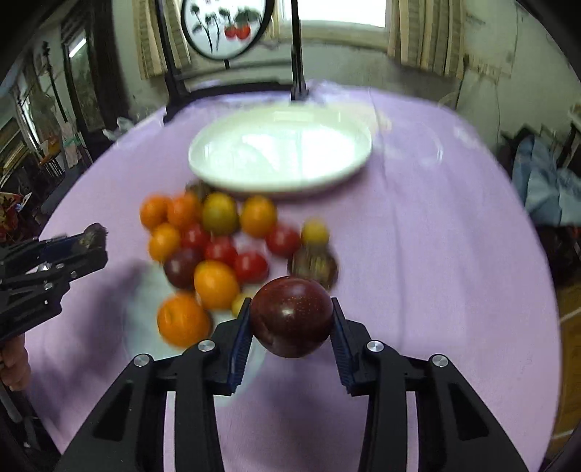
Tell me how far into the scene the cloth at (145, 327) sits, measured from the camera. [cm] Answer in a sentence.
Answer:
The cloth at (145, 327) appears at a camera distance of 16.9 cm.
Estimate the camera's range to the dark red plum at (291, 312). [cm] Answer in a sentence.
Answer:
The dark red plum at (291, 312) is at a depth of 9.4 cm.
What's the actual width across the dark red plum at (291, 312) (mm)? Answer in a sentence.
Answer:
The breadth of the dark red plum at (291, 312) is about 39 mm.
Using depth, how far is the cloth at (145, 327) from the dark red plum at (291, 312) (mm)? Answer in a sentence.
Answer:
The real-world distance between the cloth at (145, 327) and the dark red plum at (291, 312) is approximately 163 mm.
